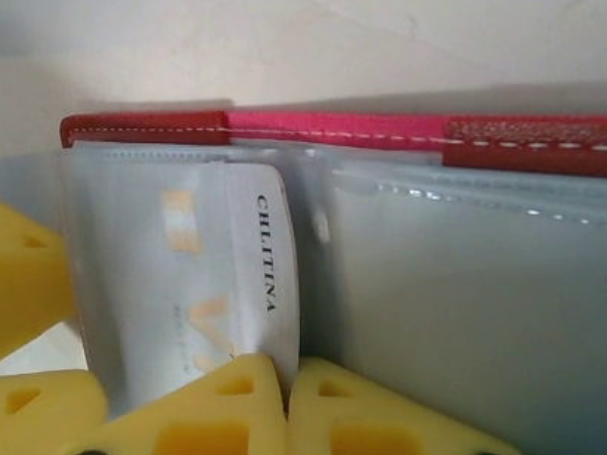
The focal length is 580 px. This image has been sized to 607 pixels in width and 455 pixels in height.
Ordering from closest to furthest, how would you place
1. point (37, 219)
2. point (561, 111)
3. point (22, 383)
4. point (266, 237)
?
point (561, 111)
point (266, 237)
point (22, 383)
point (37, 219)

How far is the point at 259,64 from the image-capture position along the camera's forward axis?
0.089 metres

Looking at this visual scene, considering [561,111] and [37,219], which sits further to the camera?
[37,219]

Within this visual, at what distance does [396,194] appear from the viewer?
0.245 ft

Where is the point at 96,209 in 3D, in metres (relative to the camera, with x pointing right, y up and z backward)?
(-0.045, 0.004, -0.125)

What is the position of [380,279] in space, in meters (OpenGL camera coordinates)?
(0.010, -0.007, -0.080)

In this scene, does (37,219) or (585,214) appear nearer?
(585,214)

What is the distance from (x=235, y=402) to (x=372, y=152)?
0.121 ft

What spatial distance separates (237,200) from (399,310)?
1.19 inches

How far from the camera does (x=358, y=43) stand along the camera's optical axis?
0.248 feet

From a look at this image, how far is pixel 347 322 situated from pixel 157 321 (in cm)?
4.8

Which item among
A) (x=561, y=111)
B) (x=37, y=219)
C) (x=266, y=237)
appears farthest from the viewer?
(x=37, y=219)

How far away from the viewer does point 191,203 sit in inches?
3.95

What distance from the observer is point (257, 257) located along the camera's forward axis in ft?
0.298

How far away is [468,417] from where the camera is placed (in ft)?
0.257

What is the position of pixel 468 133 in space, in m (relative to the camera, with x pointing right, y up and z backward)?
(0.019, 0.011, -0.066)

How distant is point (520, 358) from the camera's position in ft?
0.233

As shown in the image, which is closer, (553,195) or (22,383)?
(553,195)

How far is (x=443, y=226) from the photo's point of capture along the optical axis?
7.2 cm

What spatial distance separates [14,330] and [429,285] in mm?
117

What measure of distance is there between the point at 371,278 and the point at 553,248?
0.99 inches

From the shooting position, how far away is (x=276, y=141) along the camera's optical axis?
8.8cm
